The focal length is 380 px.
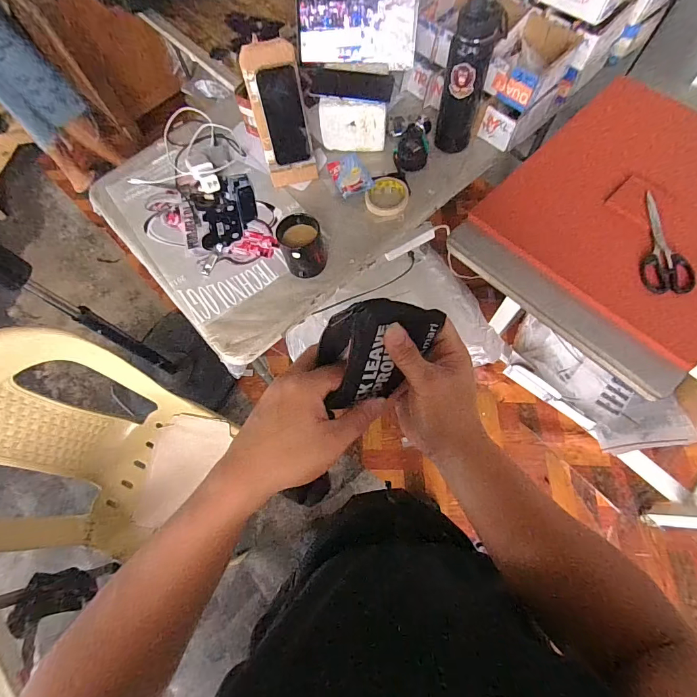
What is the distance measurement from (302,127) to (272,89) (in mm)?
89

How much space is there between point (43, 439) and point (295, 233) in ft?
2.396

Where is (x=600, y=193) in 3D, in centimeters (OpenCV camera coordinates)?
(44.1, -27.1, 66.8)

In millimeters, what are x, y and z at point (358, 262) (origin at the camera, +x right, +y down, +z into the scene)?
(22, -181, 807)

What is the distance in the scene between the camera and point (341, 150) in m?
0.910

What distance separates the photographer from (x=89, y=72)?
1.824 m

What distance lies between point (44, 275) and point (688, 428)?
2534mm

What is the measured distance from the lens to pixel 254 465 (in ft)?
0.901

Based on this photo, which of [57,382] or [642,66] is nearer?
[642,66]

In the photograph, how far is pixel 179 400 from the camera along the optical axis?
1.034 m

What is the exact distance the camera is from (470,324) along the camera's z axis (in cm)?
99.2

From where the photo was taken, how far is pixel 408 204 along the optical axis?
85.2 centimetres

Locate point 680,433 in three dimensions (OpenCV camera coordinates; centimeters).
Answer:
(90.9, 23.3, 104.4)

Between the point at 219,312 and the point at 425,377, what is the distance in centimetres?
57.2

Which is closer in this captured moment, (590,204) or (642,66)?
(590,204)

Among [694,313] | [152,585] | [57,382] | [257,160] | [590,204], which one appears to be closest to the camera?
[152,585]

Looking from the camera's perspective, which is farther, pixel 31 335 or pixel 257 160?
pixel 257 160

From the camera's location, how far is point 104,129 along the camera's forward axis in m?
2.075

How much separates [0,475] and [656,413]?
2219 mm

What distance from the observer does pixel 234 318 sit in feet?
2.532

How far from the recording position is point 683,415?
1.046 meters

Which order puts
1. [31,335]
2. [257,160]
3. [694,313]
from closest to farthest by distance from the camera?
[694,313]
[31,335]
[257,160]

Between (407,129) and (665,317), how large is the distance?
0.673m
